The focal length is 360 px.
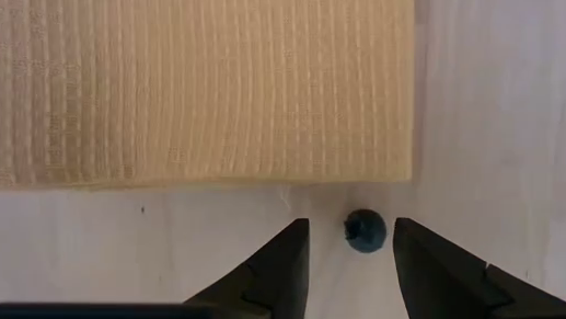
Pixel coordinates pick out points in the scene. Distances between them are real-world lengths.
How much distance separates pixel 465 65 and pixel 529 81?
0.023 metres

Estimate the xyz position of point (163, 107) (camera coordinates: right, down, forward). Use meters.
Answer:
(-0.034, -0.015, 0.105)

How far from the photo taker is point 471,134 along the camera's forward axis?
0.121 metres

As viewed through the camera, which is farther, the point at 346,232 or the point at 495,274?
the point at 346,232

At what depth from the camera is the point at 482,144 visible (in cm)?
12.1

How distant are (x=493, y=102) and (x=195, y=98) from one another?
10.0 cm

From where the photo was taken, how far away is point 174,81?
0.346 ft

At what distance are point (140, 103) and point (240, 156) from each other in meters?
0.031

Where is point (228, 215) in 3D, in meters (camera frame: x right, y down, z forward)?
(-0.020, 0.021, 0.135)

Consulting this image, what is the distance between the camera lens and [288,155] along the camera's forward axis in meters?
0.103

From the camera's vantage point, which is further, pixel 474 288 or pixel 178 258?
pixel 178 258

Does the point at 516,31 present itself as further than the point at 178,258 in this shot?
No

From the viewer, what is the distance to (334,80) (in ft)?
0.329

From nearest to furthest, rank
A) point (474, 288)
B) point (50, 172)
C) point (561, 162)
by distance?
point (474, 288) → point (50, 172) → point (561, 162)

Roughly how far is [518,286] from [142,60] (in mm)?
106

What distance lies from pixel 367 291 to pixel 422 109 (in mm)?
70

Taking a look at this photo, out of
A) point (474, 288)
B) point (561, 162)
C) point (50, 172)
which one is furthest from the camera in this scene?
point (561, 162)

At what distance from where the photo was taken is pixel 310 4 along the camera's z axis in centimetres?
10.1

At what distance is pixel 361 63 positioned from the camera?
9.9 cm

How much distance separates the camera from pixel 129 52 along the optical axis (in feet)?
0.337

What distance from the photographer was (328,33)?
10.1 cm

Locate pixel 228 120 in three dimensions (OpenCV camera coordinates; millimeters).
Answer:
(-16, -11, 105)

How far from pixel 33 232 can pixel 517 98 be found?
188 millimetres
